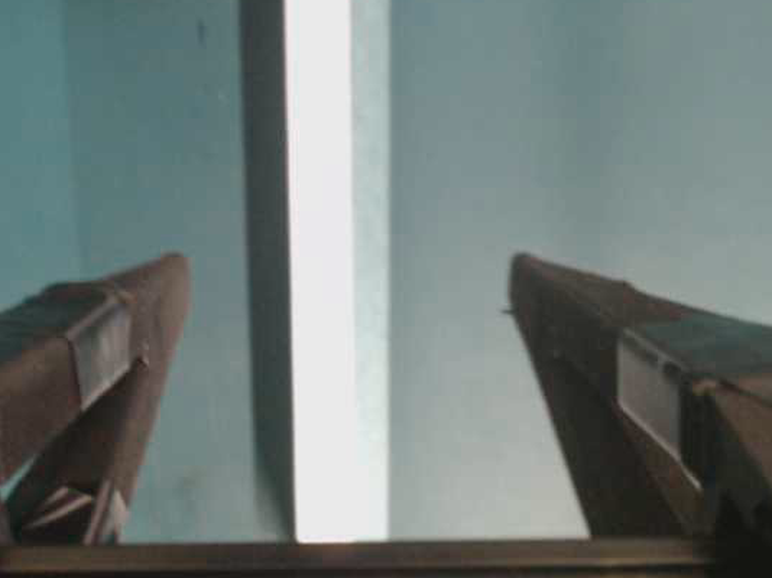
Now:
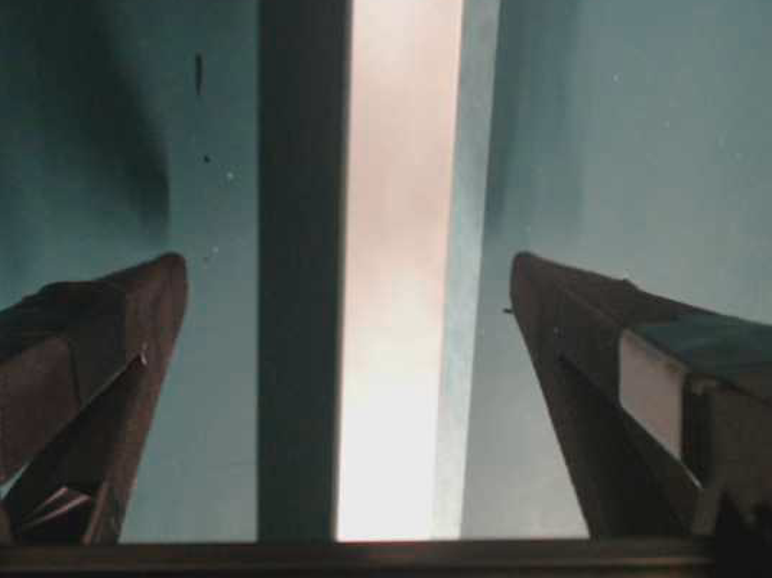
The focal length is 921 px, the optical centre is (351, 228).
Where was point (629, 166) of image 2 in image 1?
[477, 83]
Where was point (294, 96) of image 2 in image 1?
[260, 43]
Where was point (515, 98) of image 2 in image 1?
[400, 41]
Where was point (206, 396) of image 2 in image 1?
[210, 241]
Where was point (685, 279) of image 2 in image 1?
[521, 157]
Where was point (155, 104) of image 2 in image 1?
[173, 52]
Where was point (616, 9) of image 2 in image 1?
out of view
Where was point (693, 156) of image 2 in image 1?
[518, 74]
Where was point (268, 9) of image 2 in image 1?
out of view
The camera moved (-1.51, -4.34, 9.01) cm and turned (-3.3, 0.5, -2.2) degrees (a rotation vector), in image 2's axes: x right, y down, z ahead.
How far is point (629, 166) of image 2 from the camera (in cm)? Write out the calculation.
Same point in image 1: (477, 83)
Lens distortion: small
With the camera's turn undone = (477, 83) rotated by (3.3, -0.5, 2.2) degrees = (477, 33)
Shift in x = 477 - 629 = -152 px
Pixels from centre = 477 - 351 = 126 px
Depth = (focal length × move right - pixels from centre × move ahead) / shift = (921 × (-1.51) - 126 × 9.01) / (-152) = (-1390.71 - 1135.26) / (-152) = -2525.97 / (-152) = 16.6 cm
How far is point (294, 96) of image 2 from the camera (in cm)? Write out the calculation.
Same point in image 1: (260, 43)
Lens distortion: small
With the camera's turn undone = (260, 43) rotated by (3.3, -0.5, 2.2) degrees = (259, -17)
Shift in y = -17 - 96 = -113 px
Pixels from centre = -17 - 228 = -245 px
Depth = (focal length × move down - pixels from centre × move ahead) / shift = (921 × (-4.34) - (-245) × 9.01) / (-113) = (-3997.14 - (-2207.45)) / (-113) = -1789.69 / (-113) = 15.8 cm
